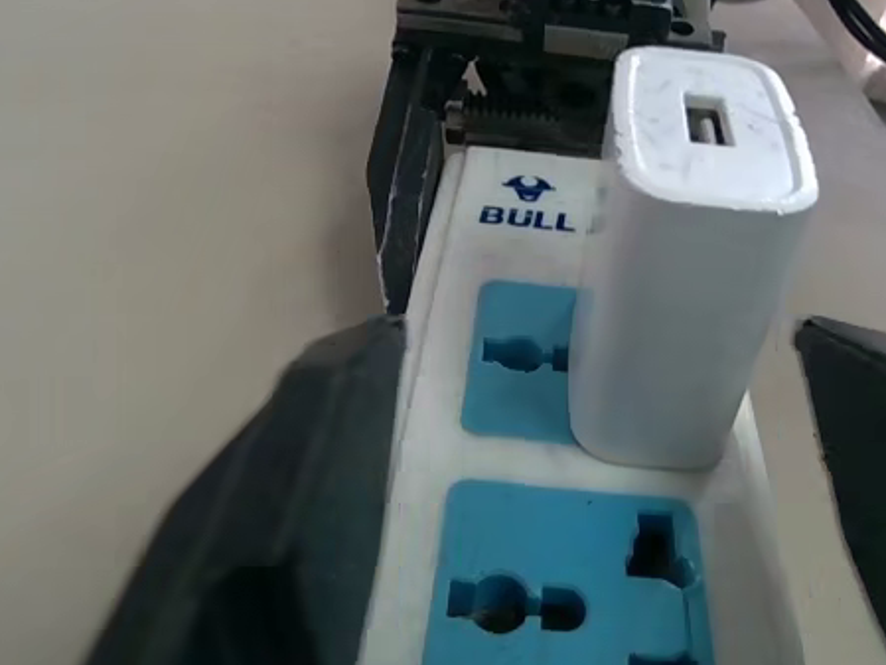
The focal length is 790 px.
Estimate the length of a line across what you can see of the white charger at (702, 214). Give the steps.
Actual size: about 6.0 cm
Endpoints: (661, 468), (728, 57)
Size in pixels = sqrt((728 - 661)^2 + (468 - 57)^2) = 416 px
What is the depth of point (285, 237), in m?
0.20
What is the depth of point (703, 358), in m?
0.10
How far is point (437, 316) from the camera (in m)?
0.14
